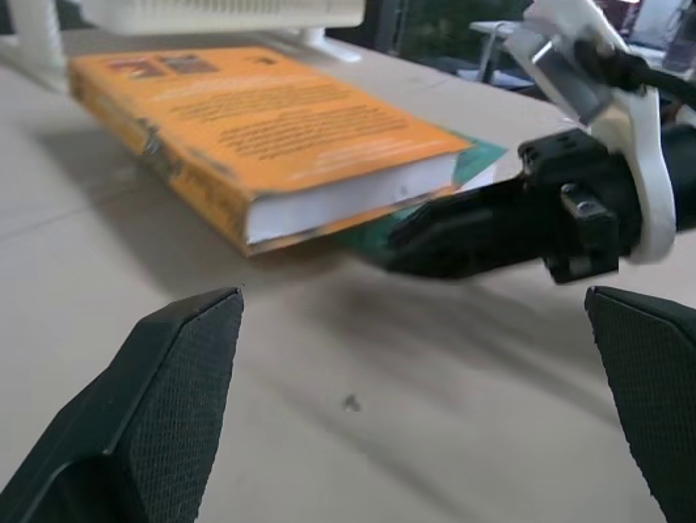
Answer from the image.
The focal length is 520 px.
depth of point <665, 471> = 0.074 metres
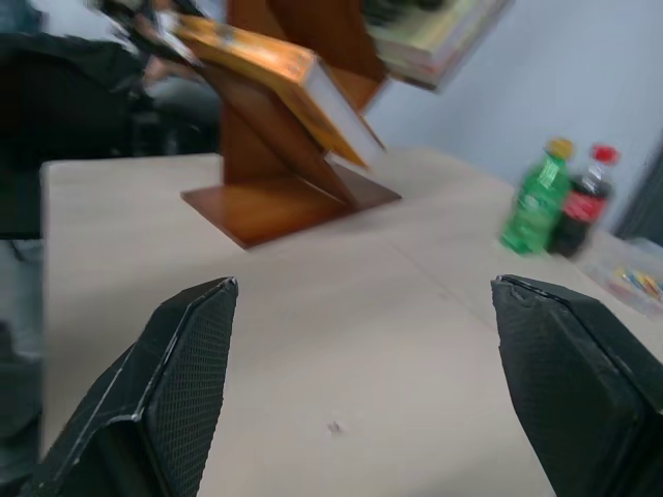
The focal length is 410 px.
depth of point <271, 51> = 0.359 metres
